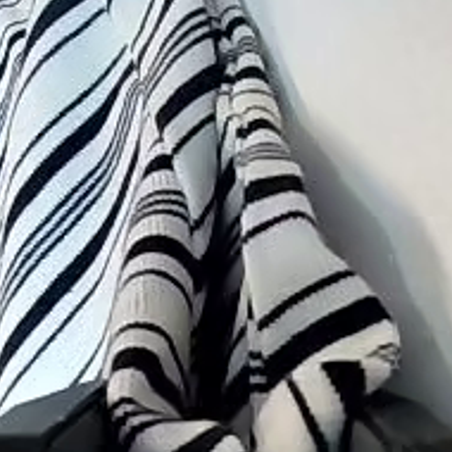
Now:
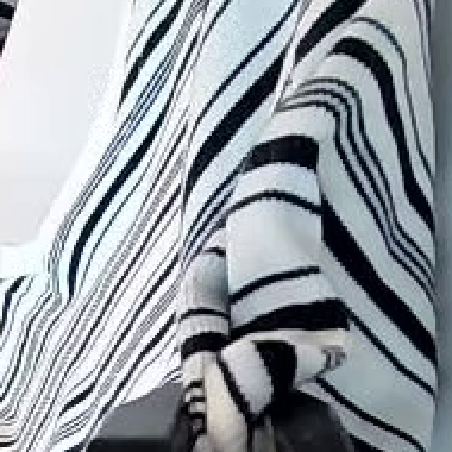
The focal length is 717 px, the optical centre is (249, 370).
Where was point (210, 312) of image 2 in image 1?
moved
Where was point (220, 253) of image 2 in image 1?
moved
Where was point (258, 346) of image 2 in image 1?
moved
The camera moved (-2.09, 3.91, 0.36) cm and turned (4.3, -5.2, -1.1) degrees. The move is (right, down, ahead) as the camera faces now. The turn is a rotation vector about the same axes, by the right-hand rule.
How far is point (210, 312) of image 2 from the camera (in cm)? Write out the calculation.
Same point in image 1: it moved, so can't triangulate
Depth ≈ 9.2 cm
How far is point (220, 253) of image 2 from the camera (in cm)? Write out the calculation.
Same point in image 1: it moved, so can't triangulate
Depth ≈ 9.8 cm
